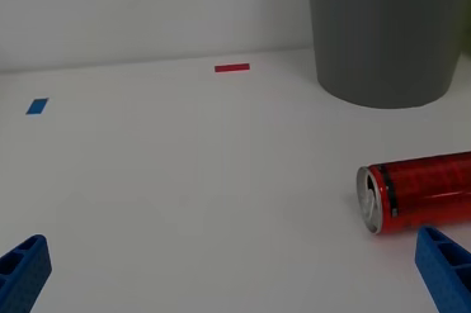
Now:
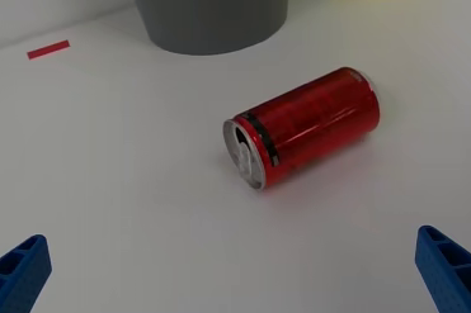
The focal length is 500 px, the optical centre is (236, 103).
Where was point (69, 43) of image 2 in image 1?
[249, 67]
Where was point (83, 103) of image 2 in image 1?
[248, 120]
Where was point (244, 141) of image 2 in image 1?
[372, 188]
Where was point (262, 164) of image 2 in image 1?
[382, 212]
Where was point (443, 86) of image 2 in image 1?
out of view
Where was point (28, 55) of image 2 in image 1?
[215, 68]
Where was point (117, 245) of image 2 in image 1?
[247, 240]
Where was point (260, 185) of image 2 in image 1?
[376, 230]
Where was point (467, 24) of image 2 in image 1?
out of view
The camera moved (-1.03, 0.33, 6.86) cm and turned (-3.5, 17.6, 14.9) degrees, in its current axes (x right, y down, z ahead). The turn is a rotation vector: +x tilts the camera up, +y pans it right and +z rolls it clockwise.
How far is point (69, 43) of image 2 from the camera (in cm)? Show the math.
Match in image 1: (249, 67)
Lens distortion: small
With the camera's turn undone = (249, 67) rotated by (3.5, -17.6, -14.9) degrees = (78, 52)
Parallax in x = 78 − 69 = 9 px, too small to triangulate
Estimated depth ≈ 55.0 cm
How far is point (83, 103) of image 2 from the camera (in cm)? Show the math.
Match in image 1: (248, 120)
Lens distortion: small
With the camera's turn undone = (248, 120) rotated by (3.5, -17.6, -14.9) degrees = (92, 106)
Parallax in x = 92 − 83 = 9 px, too small to triangulate
Estimated depth ≈ 45.5 cm
